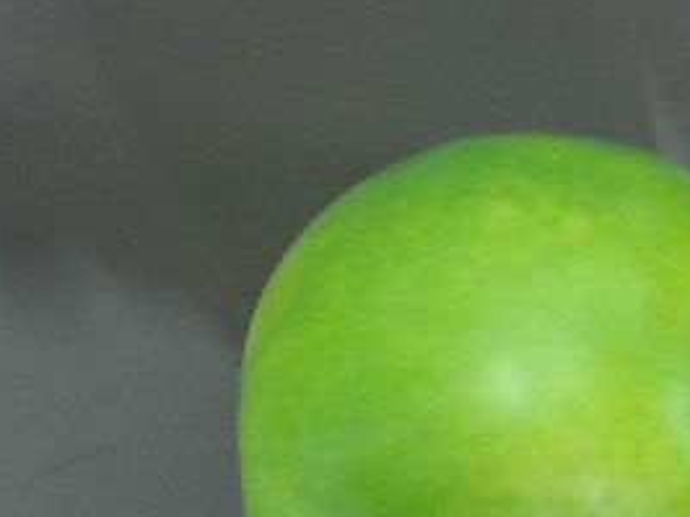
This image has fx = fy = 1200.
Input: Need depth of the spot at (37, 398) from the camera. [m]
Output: 0.215 meters
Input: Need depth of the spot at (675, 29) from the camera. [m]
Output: 0.206 meters
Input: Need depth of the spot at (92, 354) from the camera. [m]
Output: 0.214 meters
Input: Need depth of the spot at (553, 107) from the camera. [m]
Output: 0.208 meters
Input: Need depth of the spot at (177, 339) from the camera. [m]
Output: 0.214 meters
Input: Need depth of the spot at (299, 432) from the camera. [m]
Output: 0.155 meters
